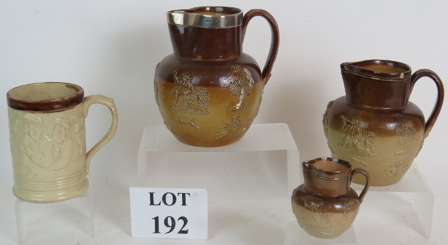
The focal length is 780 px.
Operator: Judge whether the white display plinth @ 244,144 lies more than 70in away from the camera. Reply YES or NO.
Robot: NO
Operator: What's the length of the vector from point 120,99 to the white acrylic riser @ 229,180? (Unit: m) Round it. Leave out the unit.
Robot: 0.20
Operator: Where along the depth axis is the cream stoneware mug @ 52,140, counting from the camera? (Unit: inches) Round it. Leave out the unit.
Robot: 35
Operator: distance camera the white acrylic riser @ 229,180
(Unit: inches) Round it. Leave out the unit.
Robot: 44
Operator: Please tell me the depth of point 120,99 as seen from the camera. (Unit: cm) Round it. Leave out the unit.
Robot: 112
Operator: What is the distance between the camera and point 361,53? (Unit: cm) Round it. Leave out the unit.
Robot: 109
